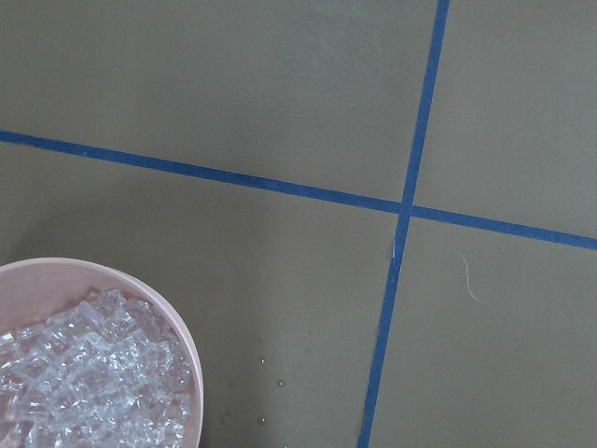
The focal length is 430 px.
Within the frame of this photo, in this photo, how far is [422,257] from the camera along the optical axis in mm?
385

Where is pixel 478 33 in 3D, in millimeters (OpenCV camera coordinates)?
(161, -170, 387)

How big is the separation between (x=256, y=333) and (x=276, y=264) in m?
0.064

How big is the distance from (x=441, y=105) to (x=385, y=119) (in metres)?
0.052

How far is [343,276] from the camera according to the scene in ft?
1.263

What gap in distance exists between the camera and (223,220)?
1.260 ft

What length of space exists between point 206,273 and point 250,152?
114 mm

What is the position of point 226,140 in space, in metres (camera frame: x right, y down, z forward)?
(-0.065, -0.073, 0.384)

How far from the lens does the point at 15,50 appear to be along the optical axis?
1.258 feet

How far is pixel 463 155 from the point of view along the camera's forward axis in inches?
15.20

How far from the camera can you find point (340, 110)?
38.5 cm

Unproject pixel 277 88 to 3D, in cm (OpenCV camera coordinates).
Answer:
(-2.0, -12.0, 38.5)

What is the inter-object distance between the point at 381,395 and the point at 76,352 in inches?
10.14

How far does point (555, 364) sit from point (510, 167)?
182 mm

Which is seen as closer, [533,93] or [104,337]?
[104,337]

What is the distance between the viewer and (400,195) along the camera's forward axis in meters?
0.385

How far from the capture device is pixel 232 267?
0.384m

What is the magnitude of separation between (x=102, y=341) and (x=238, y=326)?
0.362 feet

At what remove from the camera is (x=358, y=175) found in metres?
0.385

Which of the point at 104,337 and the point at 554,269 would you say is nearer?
the point at 104,337

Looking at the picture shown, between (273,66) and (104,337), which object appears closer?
(104,337)
